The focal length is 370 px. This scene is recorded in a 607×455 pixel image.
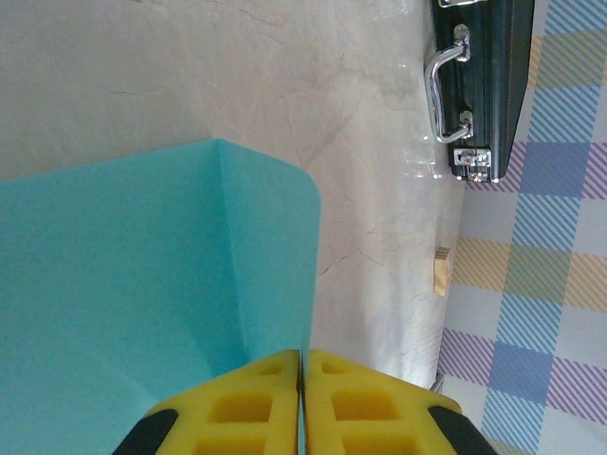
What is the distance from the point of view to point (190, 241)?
0.140m

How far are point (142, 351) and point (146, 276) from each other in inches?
1.04

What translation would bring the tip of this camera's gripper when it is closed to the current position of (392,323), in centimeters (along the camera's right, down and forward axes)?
(9.5, 6.1, 28.6)

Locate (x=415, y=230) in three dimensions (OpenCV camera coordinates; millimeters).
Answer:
(127, 2, 401)

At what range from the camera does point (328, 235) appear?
0.236m

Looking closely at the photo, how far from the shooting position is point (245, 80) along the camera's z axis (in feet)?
0.508

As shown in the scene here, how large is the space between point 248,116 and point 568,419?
2.378 ft

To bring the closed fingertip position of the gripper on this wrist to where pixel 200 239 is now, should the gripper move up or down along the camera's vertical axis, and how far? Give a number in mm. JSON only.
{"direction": "up", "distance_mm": 31}

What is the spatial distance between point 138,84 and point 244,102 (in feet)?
0.161

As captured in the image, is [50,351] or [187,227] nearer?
[50,351]

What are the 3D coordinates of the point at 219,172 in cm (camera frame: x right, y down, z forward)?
(-3.1, -2.2, 14.7)

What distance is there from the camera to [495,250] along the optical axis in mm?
643

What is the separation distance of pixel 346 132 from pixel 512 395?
633 millimetres

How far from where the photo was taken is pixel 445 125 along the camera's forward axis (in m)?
0.407

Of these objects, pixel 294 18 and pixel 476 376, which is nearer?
pixel 294 18

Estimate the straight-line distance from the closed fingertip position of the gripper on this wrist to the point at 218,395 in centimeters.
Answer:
2.8

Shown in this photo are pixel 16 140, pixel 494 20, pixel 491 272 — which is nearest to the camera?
pixel 16 140

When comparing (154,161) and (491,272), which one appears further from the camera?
(491,272)

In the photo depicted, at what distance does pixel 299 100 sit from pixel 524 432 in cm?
72.0

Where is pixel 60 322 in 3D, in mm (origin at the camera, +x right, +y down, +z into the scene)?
(-68, 27, 105)

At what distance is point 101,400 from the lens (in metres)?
0.119

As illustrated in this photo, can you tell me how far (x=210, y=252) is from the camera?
0.148 metres

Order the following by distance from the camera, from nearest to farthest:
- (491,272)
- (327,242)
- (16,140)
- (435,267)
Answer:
(16,140) < (327,242) < (435,267) < (491,272)

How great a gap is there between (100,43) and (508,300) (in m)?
0.698

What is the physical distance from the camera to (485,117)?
39.6cm

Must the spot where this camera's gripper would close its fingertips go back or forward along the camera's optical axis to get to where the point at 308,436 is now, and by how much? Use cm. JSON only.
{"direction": "back", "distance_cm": 3.5}

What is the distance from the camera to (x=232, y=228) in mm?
153
